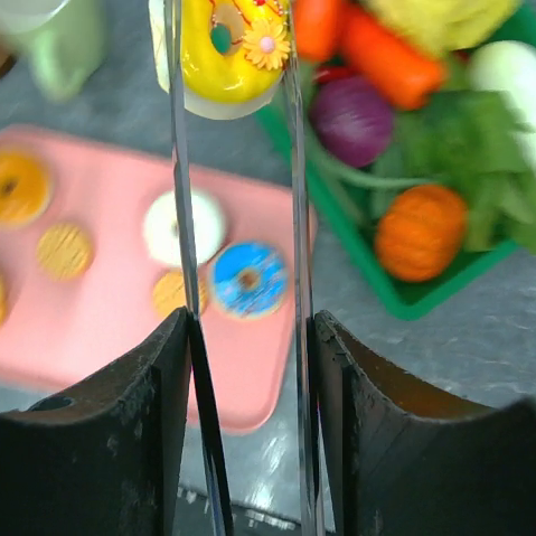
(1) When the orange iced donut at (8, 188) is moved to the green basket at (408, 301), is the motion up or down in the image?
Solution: Down
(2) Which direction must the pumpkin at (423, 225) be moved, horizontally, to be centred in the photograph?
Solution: Left
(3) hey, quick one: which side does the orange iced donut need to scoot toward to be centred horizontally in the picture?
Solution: Right
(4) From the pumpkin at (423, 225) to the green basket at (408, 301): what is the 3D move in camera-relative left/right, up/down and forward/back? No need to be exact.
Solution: 0 inches left, 2 inches down, 1 inch forward
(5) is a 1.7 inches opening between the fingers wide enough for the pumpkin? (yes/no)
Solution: No
